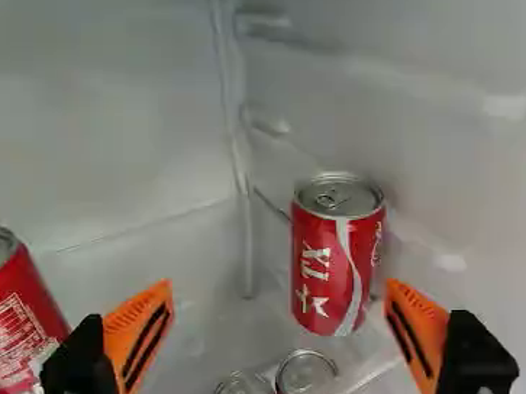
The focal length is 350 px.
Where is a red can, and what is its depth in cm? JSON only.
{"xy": [335, 265], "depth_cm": 20.4}
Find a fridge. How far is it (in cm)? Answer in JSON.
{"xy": [19, 78], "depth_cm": 27.7}
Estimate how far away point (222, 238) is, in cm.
43.5
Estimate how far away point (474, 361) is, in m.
0.11
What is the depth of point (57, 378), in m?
0.11
